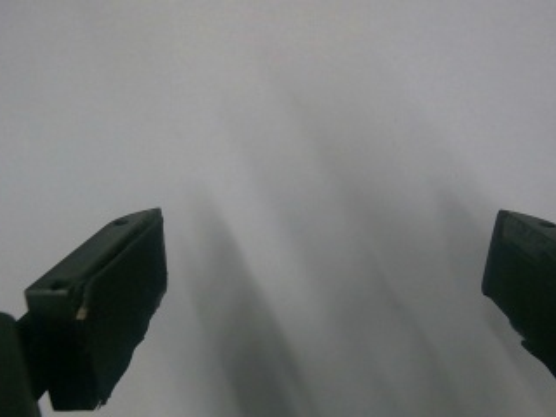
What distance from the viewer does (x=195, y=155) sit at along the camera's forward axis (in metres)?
0.149

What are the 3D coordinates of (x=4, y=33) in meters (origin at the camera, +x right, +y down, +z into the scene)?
(-0.126, -0.080, 0.175)

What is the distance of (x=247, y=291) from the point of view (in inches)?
5.12

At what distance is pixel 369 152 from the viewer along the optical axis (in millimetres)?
147

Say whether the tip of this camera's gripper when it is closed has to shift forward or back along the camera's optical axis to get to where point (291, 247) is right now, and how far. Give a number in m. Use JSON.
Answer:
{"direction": "forward", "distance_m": 0.023}

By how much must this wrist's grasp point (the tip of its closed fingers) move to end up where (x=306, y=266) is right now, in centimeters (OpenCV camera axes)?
(-0.1, 1.4, 2.0)

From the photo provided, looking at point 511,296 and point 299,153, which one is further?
point 299,153

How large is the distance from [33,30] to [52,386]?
0.574 ft

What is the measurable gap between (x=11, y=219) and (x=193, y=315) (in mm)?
80

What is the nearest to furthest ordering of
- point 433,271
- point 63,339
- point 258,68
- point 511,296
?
point 63,339 → point 511,296 → point 433,271 → point 258,68

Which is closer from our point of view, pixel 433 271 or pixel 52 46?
pixel 433 271

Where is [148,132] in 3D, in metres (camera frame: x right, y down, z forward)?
(-0.052, -0.031, 0.153)

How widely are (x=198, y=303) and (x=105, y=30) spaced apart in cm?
13.3

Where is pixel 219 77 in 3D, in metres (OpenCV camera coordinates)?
(-0.025, -0.056, 0.162)

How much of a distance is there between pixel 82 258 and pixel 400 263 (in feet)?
0.331

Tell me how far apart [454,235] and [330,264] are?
46mm

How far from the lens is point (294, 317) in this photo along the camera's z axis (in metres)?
0.126

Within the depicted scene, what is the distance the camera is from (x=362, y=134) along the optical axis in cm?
15.0

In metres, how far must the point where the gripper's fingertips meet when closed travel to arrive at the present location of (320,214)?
0.027

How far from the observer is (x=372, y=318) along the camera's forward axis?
12.5 centimetres

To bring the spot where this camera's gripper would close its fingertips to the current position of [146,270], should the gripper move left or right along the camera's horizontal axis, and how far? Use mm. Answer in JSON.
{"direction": "left", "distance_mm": 40}

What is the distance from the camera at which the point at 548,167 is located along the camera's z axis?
0.468 feet

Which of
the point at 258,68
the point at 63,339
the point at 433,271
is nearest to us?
the point at 63,339

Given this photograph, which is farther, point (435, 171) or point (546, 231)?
point (435, 171)

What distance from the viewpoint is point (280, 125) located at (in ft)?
0.501

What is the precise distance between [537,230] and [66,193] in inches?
5.95

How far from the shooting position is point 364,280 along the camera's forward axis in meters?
0.130
